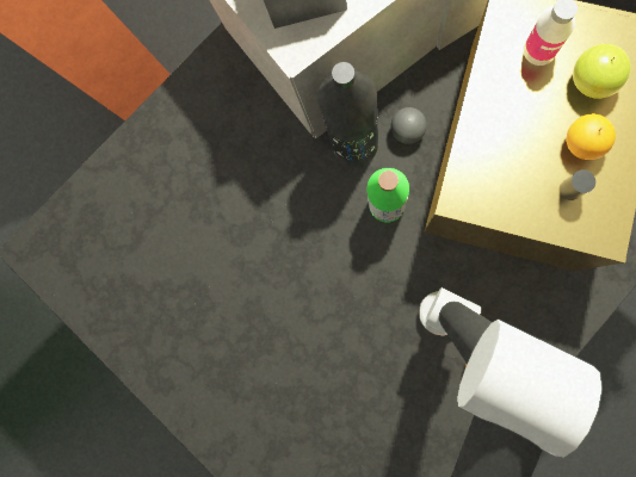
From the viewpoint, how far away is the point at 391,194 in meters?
0.792

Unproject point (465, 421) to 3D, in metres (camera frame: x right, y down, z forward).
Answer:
(0.262, 0.323, 0.892)

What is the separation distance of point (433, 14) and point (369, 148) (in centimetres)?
25.0

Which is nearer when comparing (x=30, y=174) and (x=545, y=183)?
(x=545, y=183)

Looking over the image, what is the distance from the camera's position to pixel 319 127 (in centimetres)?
94.9

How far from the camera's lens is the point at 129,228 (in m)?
1.014

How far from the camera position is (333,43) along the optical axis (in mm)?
723

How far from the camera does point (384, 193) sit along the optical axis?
0.791m

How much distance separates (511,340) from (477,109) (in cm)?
54.2

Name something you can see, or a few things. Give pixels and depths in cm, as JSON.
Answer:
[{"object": "cylinder", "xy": [578, 185], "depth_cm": 67.2}, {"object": "bottle", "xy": [388, 194], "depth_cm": 79.1}]

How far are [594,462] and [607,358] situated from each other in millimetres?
326

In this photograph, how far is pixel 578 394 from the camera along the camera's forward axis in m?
0.280

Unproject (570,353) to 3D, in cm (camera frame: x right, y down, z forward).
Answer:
(45.1, 20.5, 88.2)

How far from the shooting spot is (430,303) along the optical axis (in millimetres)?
890

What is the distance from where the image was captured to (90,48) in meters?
1.182

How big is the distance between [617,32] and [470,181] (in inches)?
12.86

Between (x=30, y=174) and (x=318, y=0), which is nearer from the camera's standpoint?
(x=318, y=0)
